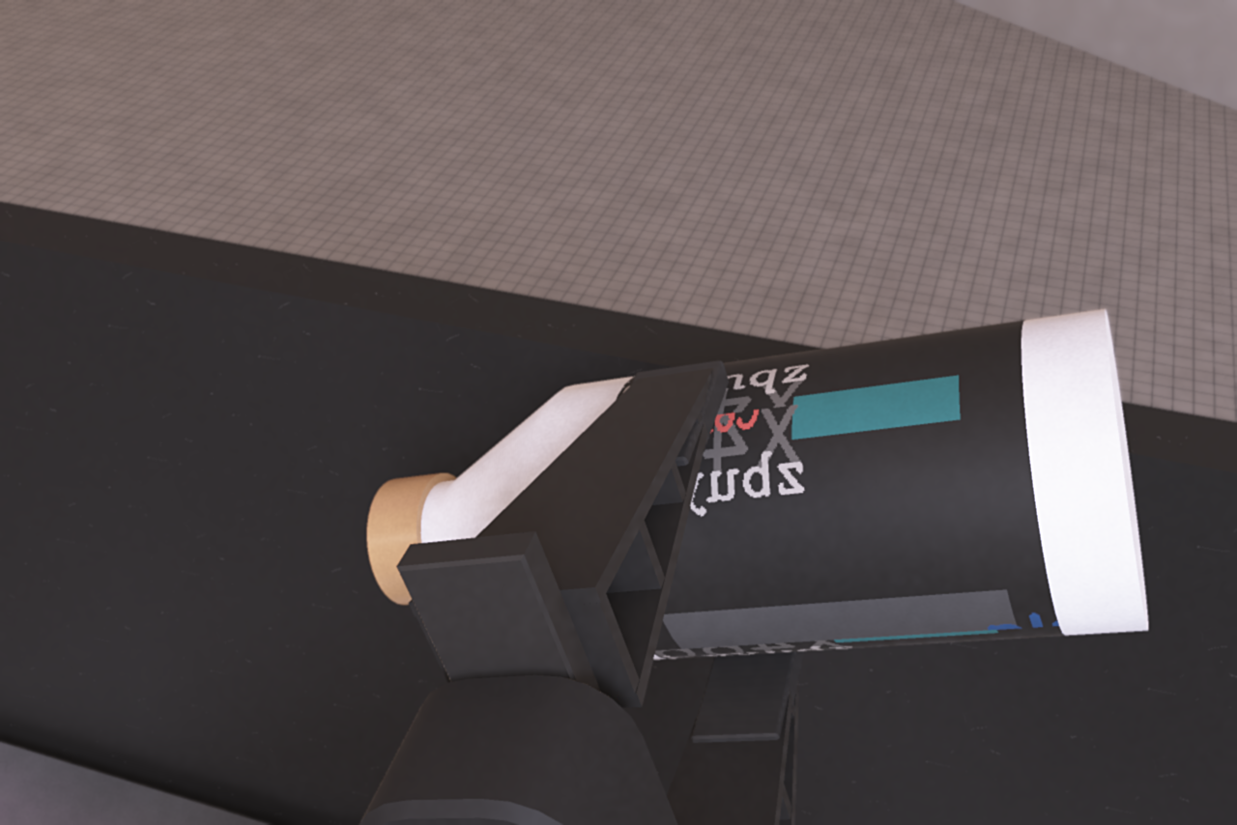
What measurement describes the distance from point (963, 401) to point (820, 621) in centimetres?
5.1

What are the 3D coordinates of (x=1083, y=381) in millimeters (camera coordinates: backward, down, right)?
(-237, -6, 83)

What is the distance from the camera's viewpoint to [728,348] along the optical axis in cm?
34.9

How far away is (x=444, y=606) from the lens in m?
0.182

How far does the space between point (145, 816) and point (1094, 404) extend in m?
0.445

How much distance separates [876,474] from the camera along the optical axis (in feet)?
0.806

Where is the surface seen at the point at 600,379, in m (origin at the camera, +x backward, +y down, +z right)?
(-0.352, -0.009, -0.005)

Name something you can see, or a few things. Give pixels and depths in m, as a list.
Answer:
- bottle [865,495]: 0.246 m

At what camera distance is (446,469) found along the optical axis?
392 millimetres

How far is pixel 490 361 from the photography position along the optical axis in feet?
1.186

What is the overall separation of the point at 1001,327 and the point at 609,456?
0.084 m

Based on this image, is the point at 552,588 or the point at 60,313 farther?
the point at 60,313

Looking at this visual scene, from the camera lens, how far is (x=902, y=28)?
10.732 feet

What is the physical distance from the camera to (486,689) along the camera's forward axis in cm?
18.3

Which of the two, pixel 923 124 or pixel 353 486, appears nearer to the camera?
pixel 353 486

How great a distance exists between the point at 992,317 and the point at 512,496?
2103 millimetres

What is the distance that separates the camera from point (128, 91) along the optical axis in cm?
303.6
